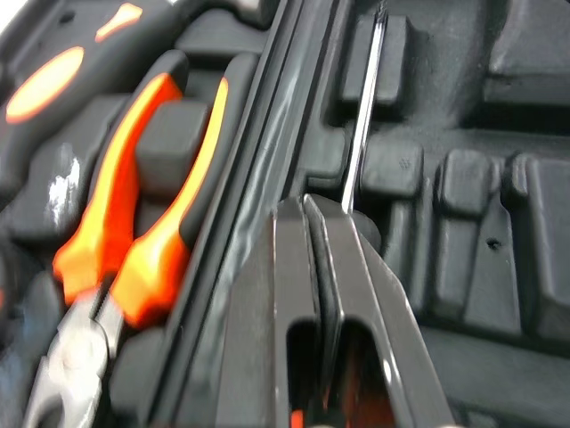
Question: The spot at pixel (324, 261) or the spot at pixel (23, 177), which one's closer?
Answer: the spot at pixel (324, 261)

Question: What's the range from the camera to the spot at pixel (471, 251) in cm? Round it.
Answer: around 9 centimetres

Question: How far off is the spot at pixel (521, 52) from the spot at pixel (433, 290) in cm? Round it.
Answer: around 7 centimetres

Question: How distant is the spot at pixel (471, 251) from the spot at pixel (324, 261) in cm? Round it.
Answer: around 5 centimetres

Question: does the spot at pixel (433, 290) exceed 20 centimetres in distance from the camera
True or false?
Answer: false

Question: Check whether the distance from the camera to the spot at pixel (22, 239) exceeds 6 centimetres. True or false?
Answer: true

